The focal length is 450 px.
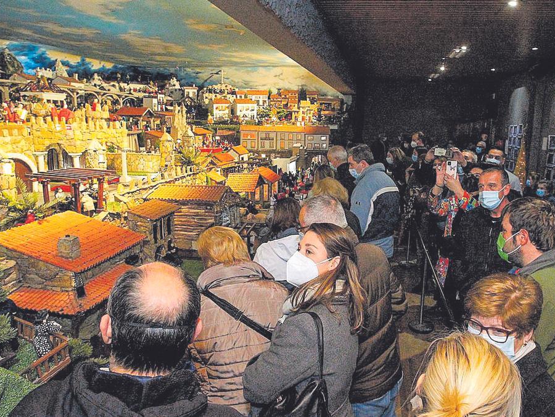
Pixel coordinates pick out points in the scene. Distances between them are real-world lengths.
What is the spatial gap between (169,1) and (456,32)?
833 cm

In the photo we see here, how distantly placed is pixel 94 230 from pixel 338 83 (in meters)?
5.94

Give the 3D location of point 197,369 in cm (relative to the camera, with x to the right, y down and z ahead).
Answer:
(-40, 81, 230)

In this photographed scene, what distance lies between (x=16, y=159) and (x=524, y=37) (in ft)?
49.2

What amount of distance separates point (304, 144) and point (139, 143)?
8372 mm

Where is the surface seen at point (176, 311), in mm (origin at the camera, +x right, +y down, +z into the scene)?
(-274, 280, 1259)

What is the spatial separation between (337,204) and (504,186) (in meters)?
1.55

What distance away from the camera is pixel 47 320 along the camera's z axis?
372 centimetres

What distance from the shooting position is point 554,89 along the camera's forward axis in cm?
924

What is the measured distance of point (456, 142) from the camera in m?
14.9

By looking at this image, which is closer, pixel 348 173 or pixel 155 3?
pixel 348 173

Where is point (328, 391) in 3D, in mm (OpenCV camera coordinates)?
(206, 724, 1777)

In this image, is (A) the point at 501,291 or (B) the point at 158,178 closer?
(A) the point at 501,291

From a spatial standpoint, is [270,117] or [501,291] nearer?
[501,291]

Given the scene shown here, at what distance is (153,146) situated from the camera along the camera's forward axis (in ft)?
66.5

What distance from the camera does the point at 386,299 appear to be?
90.0 inches

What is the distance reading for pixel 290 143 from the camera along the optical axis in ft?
58.7

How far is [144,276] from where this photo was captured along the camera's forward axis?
1277mm

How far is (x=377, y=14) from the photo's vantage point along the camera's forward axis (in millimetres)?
5265

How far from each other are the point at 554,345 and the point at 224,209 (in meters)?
8.69

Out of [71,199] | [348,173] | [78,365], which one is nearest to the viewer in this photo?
[78,365]

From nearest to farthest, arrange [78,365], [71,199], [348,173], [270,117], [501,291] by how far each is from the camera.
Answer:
[78,365] → [501,291] → [348,173] → [71,199] → [270,117]

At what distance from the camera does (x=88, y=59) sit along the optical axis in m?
20.3
